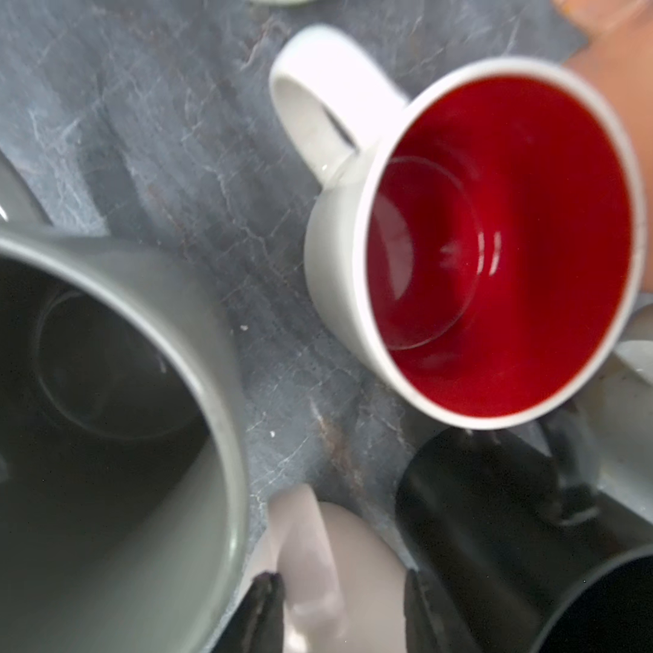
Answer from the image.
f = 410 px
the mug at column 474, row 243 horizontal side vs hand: right
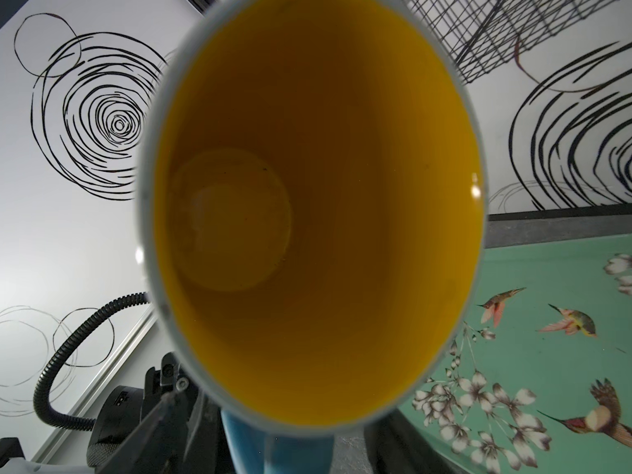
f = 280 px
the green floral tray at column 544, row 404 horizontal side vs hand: right
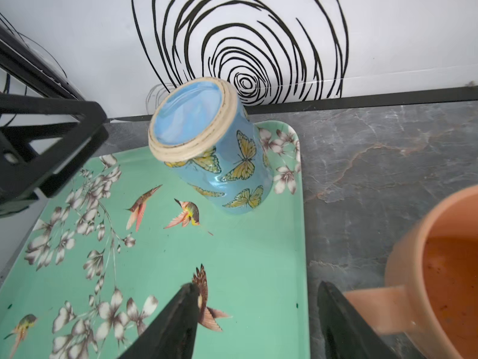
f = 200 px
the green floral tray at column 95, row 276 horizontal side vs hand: left
